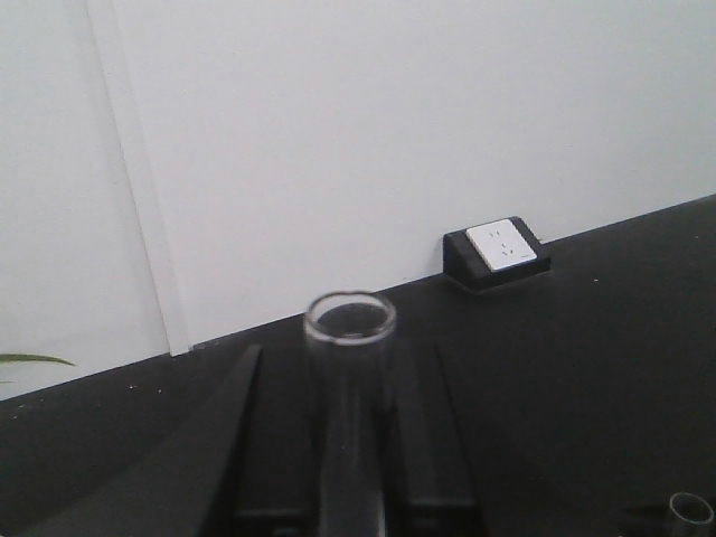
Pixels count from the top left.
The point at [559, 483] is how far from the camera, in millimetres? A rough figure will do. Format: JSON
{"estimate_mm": 495}

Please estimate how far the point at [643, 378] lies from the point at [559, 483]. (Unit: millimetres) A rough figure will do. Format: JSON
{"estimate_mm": 200}

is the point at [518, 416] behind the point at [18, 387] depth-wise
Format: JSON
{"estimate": false}

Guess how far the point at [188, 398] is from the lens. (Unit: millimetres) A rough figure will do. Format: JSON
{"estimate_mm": 654}

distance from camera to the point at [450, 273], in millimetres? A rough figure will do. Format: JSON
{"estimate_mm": 890}

